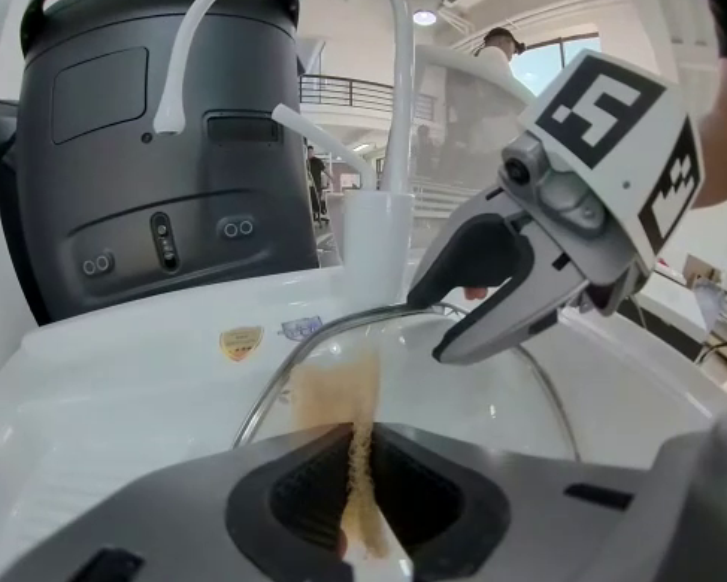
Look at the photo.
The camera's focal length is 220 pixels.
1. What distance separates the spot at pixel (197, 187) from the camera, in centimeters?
28.6
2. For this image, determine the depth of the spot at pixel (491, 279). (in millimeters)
177
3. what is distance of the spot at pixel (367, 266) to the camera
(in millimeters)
180
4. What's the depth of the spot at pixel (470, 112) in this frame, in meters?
0.442
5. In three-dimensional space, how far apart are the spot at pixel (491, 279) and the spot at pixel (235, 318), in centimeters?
24.2
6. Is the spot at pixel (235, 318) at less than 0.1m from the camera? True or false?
false
